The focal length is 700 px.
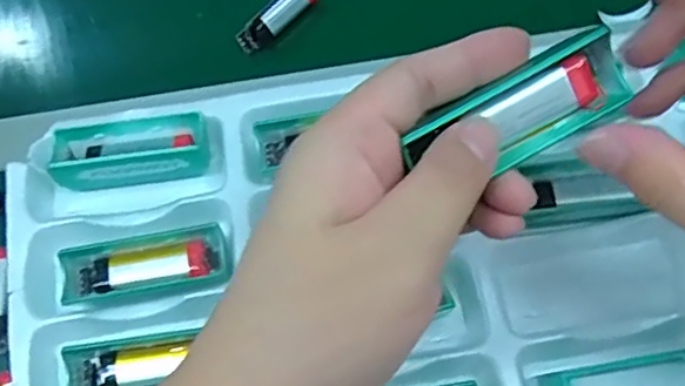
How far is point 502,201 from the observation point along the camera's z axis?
0.235 m

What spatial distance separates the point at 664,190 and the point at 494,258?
4.93 inches

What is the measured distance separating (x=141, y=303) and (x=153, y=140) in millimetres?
89

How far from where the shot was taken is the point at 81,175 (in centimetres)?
36.3

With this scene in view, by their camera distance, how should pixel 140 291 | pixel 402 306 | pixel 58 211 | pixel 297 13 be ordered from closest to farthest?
pixel 402 306, pixel 140 291, pixel 58 211, pixel 297 13

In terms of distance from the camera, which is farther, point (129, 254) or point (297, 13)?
point (297, 13)

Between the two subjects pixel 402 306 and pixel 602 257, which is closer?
pixel 402 306

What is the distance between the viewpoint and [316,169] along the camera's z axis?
0.204m

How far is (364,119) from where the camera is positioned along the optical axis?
213mm

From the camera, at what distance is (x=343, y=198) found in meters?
0.203

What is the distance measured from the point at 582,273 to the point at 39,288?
0.267 meters

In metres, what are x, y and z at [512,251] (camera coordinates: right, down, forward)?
(0.084, 0.029, 0.341)

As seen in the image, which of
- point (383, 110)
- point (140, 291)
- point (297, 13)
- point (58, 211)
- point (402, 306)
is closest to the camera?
point (402, 306)

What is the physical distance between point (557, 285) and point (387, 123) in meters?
0.168

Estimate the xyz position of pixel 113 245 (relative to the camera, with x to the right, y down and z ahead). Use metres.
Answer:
(-0.114, 0.026, 0.347)

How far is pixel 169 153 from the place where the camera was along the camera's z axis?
1.196 feet

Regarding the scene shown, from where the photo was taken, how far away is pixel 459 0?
96.8 centimetres

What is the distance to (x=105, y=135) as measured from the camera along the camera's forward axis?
37.5 centimetres

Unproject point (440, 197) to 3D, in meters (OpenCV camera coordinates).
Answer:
(0.029, 0.001, 0.207)

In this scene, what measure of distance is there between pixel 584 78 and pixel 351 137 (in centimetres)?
8.5

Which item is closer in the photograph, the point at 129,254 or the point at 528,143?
the point at 528,143

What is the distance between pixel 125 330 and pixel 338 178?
0.174 meters

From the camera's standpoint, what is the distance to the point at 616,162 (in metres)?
0.226
